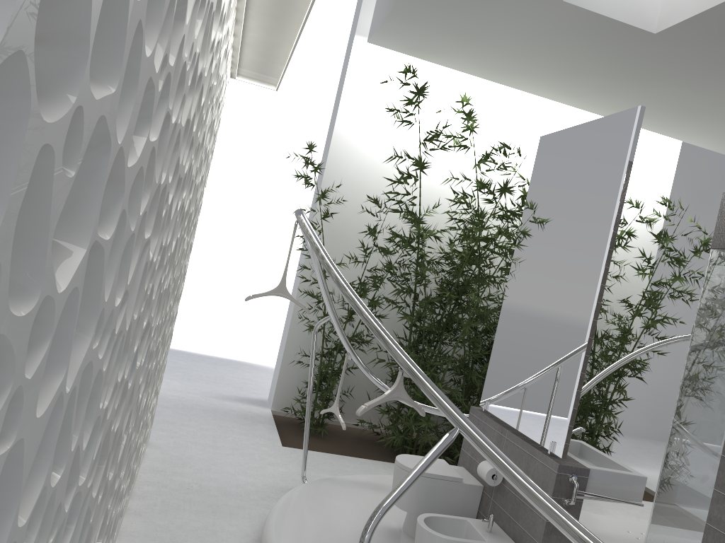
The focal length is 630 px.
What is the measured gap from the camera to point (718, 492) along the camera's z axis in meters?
2.37

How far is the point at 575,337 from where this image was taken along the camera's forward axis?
354cm

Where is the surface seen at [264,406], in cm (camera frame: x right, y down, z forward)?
(-113, 156, 724)

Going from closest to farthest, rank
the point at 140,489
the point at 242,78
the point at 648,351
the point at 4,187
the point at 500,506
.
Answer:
the point at 4,187
the point at 500,506
the point at 140,489
the point at 242,78
the point at 648,351

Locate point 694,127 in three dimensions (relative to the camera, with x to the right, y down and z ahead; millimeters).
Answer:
(3473, -1505, 6560)

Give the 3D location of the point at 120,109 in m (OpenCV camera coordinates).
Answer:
(-0.38, -0.26, 0.99)

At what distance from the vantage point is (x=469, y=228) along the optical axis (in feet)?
22.9

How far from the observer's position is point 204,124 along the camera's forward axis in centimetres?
309

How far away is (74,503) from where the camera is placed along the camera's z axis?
1473 millimetres

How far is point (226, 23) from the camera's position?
307cm

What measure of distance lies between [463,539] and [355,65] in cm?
535

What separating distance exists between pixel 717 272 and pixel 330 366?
12.4ft

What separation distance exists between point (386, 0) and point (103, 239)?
5.33 meters

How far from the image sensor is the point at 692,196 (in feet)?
35.5

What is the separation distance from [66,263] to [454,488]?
364 centimetres

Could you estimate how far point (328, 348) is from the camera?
23.0 feet

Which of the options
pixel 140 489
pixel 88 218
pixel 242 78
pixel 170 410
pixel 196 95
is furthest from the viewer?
pixel 170 410

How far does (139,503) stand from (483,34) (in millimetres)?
4538

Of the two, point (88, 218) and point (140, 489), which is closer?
point (88, 218)

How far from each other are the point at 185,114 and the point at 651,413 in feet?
35.7

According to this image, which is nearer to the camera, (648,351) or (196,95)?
(196,95)

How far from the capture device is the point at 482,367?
6.79 meters
